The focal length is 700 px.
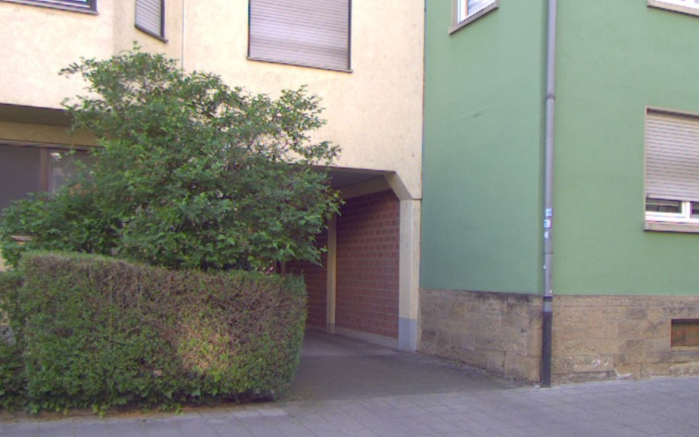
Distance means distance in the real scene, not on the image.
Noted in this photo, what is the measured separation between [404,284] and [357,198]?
98.3 inches

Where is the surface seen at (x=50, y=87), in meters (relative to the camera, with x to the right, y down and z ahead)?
(-3.69, -1.55, 8.69)

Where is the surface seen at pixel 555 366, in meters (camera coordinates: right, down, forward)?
(2.69, 1.87, 9.09)

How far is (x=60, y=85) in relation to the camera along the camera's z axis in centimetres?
874

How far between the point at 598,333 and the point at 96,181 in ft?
21.8

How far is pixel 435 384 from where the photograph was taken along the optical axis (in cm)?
847

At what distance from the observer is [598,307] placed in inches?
372

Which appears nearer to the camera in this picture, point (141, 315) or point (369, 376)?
point (141, 315)

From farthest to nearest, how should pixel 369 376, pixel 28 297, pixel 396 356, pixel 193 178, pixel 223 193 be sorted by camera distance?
pixel 396 356
pixel 369 376
pixel 223 193
pixel 193 178
pixel 28 297

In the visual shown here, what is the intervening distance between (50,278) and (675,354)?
328 inches

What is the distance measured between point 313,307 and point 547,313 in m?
7.25

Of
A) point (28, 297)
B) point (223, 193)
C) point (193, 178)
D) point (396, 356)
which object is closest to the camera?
point (28, 297)

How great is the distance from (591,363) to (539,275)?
1461 millimetres

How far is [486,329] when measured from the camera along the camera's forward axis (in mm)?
9746

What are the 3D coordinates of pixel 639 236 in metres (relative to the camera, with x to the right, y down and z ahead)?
(4.01, 0.25, 9.80)

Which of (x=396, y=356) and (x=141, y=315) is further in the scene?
(x=396, y=356)

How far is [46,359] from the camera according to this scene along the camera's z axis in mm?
6300

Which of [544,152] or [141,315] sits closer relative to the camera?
[141,315]

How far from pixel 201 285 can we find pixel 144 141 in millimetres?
1583

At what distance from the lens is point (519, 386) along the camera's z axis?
857cm

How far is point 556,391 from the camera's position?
8444 mm

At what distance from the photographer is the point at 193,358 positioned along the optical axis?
6900 millimetres

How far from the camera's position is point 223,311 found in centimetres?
692
